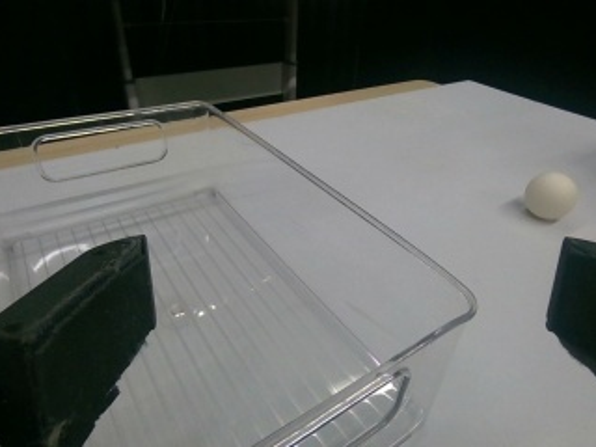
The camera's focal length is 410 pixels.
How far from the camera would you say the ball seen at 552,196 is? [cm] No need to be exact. 32 cm.
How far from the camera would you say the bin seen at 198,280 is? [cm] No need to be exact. 27 cm.
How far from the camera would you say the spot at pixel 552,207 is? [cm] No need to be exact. 32 cm.
